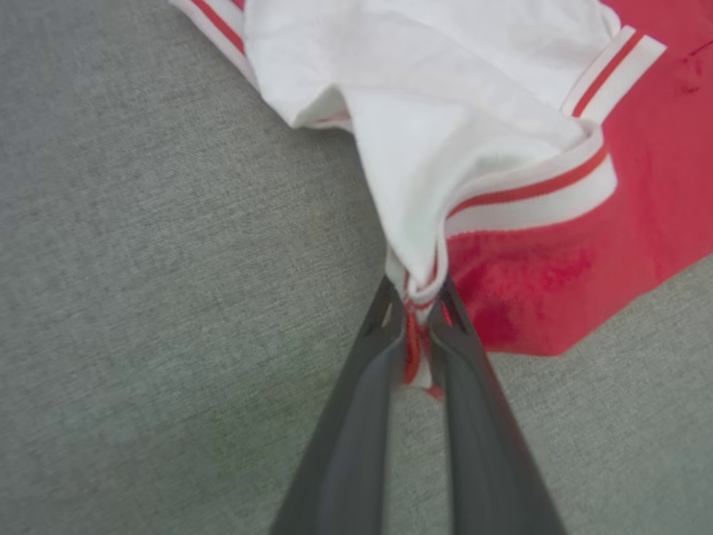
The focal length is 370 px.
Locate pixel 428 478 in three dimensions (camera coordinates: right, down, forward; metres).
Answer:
(0.025, 0.074, 0.125)

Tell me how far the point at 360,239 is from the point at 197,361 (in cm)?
6.4

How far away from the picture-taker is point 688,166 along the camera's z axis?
129mm

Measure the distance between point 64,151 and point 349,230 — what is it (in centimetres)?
9.3

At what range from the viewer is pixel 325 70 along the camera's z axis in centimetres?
11.7

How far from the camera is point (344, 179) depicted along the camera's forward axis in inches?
4.88

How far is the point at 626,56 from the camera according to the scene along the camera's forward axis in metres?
0.121

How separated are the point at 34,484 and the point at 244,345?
0.250 feet

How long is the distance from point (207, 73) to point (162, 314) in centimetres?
8.0

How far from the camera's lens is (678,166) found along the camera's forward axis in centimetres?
12.8

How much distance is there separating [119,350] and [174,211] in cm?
4.6

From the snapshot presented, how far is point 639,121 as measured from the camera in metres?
0.127

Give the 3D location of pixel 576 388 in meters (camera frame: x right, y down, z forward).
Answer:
(0.083, 0.046, 0.128)

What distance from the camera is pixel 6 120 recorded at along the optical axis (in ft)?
0.401

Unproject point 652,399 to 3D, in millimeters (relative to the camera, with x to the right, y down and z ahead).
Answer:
(118, 53, 131)

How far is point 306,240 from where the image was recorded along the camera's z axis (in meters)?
0.123

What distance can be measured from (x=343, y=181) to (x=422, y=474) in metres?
0.105

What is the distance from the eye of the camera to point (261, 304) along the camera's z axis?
0.401 ft
